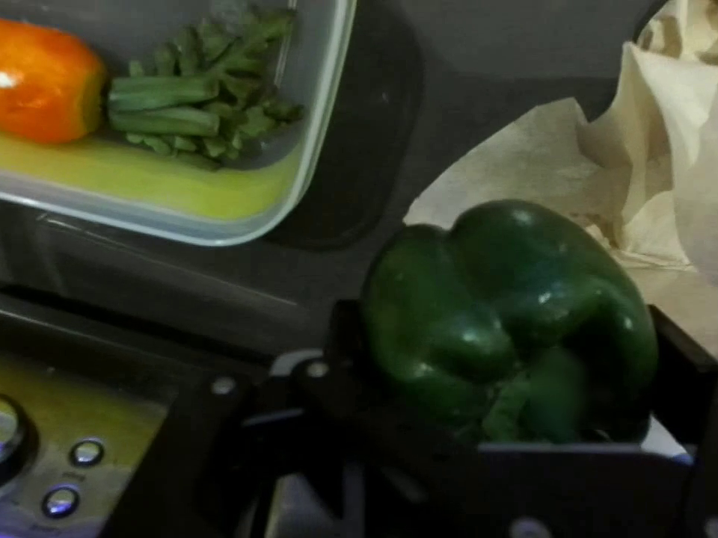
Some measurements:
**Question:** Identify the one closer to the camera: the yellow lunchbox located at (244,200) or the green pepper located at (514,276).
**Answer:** The green pepper is nearer the lens.

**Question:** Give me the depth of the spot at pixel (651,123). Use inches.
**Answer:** 6.5 in, roughly.

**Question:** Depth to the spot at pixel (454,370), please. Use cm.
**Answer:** Estimated at 12.1 cm.

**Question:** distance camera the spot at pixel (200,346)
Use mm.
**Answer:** About 280 mm from the camera.

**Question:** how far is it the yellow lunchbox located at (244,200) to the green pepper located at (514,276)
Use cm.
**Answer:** Estimated: 11.7 cm.

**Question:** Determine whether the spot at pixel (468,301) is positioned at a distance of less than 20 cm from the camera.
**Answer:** Yes.

